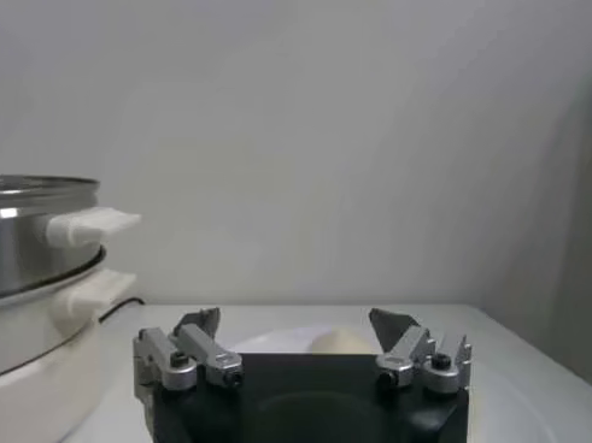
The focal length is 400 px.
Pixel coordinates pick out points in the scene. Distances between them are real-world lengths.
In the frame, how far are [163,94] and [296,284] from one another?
14.59 inches

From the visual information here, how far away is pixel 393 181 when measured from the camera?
25.94 inches

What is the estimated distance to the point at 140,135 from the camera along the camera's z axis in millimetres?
612

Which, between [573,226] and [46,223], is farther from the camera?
[573,226]

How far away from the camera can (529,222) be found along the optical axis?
69.4 cm

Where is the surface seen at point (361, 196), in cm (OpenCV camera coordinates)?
(10.5, -4.0, 66.0)

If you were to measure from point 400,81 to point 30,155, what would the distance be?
59.0 centimetres

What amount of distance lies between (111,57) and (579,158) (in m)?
0.76

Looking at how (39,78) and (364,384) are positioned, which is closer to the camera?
(364,384)

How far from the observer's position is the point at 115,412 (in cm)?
36.8

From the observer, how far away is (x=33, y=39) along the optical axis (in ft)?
1.89

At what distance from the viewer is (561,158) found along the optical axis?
26.63 inches

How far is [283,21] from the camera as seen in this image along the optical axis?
59.9 cm

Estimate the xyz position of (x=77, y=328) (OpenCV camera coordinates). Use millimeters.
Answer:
(-175, 86, 311)

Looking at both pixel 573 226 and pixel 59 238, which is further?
pixel 573 226

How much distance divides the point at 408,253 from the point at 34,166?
0.62 m

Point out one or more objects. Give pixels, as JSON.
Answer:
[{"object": "pale bun", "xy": [344, 342]}]

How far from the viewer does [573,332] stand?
74.3 centimetres
